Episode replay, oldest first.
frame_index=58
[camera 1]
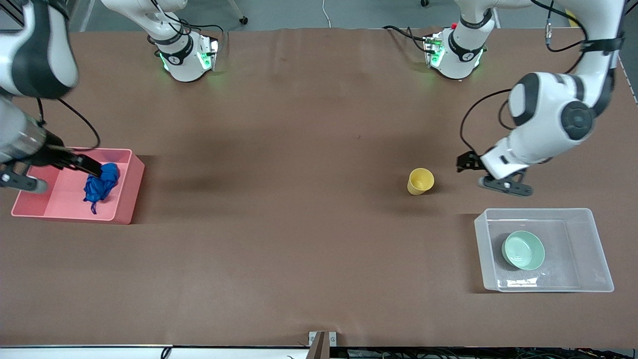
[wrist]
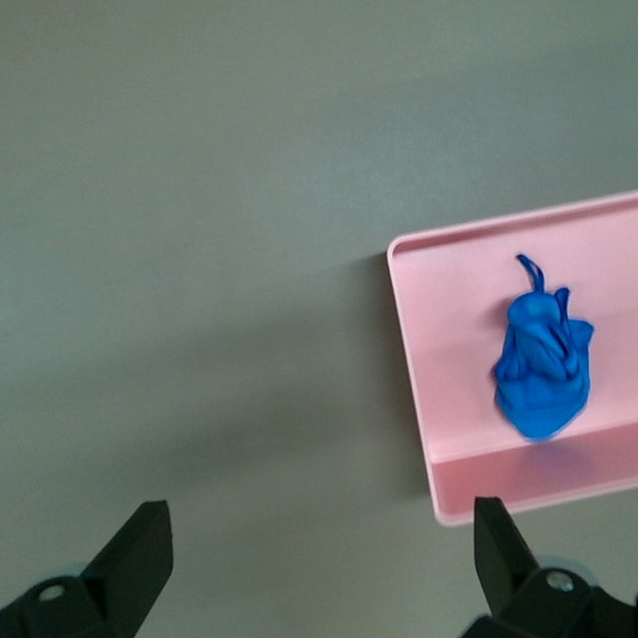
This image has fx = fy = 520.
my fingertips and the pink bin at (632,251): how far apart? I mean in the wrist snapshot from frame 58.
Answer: 44.0 cm, roughly.
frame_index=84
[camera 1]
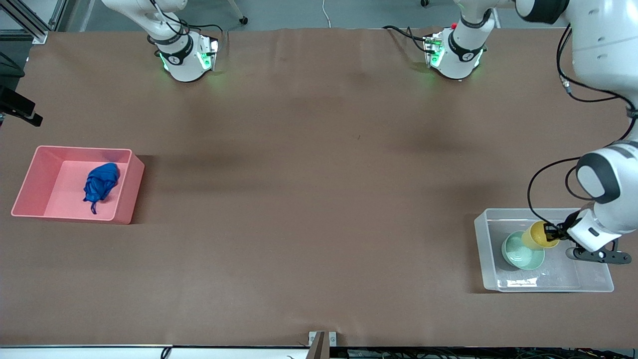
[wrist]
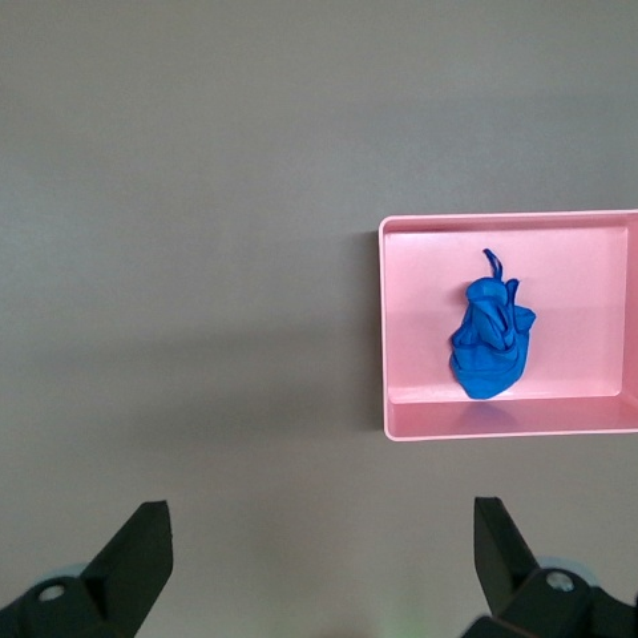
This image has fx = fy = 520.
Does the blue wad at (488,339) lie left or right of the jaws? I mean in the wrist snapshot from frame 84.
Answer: My answer: right.
